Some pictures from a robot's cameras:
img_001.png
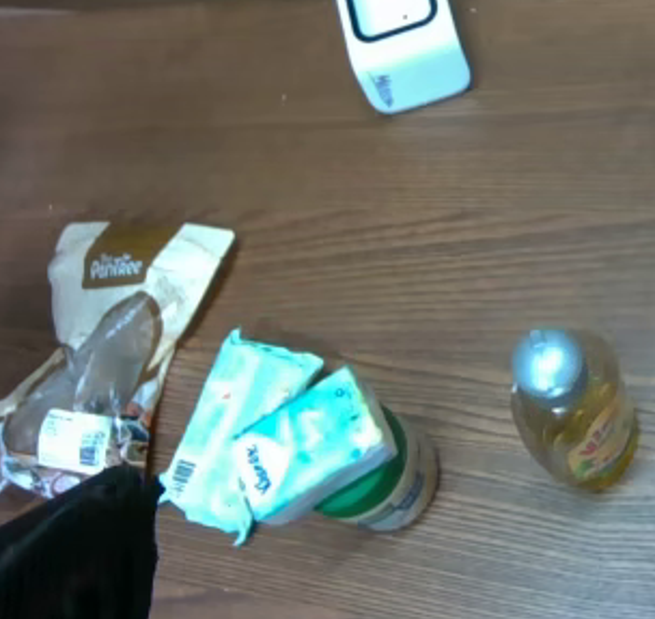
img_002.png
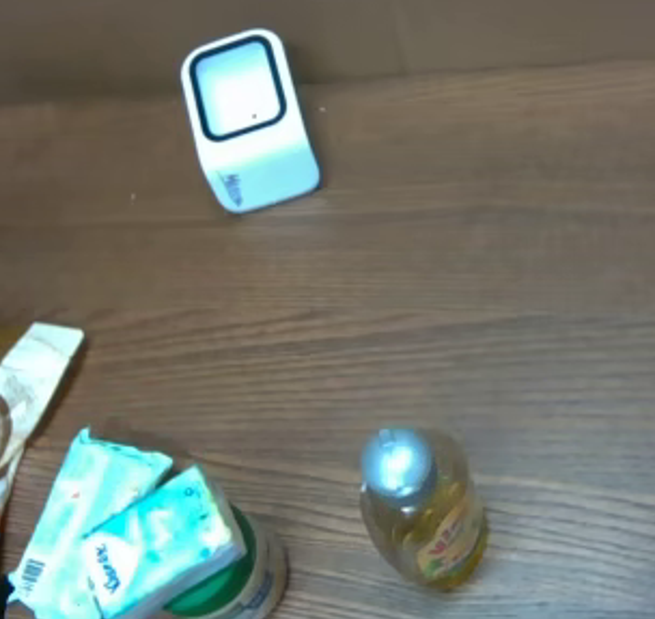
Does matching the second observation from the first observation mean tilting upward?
yes
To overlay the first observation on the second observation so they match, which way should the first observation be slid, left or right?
left
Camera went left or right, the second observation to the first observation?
left
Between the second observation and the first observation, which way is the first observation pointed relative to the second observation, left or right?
left
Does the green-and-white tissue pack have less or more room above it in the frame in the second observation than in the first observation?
more
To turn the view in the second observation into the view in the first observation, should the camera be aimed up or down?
down
